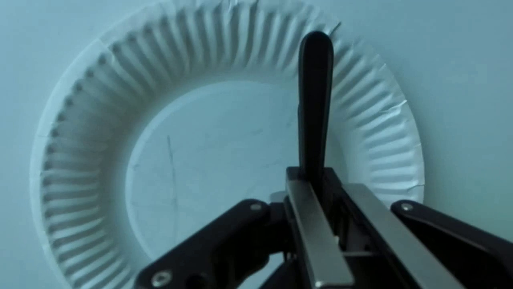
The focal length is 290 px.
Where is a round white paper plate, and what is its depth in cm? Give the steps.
Position in the image: (166, 143)
Endpoints: (30, 179), (390, 72)
Apparent size = √((390 - 30)² + (179 - 72)²) = 376 px
Physical size ≈ 20.5 cm
Distance from the camera = focal length · physical size / apparent size = 290 · 20.5 / 376 = 15.8 cm
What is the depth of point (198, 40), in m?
0.155
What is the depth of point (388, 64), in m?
0.182
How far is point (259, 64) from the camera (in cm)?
16.7
